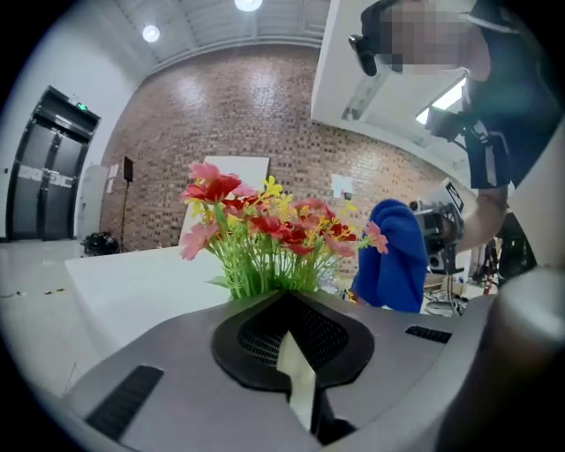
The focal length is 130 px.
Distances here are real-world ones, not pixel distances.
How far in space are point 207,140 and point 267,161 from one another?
3.449 ft

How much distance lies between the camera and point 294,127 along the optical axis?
5.495ft

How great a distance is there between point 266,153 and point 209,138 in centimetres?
93.7

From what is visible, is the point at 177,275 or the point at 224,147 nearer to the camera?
the point at 177,275

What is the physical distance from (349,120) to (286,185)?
1.51 meters

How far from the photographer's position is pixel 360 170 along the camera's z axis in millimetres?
1681

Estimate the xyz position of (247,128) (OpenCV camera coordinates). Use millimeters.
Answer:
(-557, -1377, 1656)

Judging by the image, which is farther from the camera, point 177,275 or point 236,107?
point 236,107

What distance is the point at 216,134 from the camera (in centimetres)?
164.0

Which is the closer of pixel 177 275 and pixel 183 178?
pixel 177 275

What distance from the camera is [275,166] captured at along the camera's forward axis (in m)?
1.64

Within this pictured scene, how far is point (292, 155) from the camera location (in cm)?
165.6

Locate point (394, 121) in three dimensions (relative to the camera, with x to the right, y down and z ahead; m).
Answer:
(1.857, -1.761, 1.576)

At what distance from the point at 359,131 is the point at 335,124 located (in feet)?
1.37

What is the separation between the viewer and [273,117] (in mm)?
1674

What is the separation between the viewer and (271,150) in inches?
65.00

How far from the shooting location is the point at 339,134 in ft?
5.55

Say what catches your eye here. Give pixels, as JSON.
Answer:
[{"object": "flowers", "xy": [266, 230]}]
